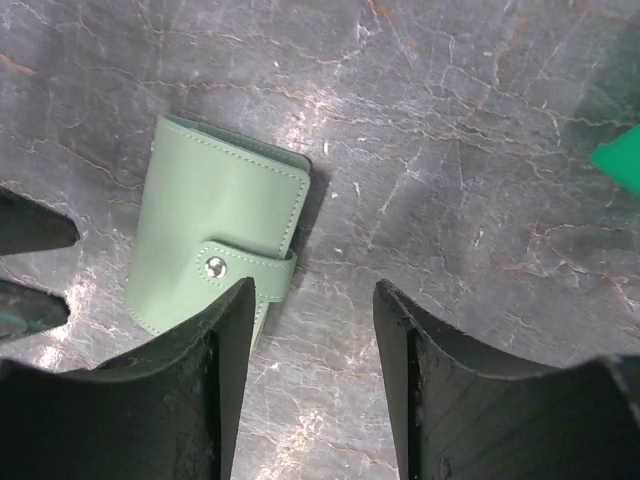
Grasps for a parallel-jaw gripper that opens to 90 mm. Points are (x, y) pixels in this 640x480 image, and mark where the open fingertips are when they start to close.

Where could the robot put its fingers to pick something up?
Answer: [[147, 157], [313, 228]]

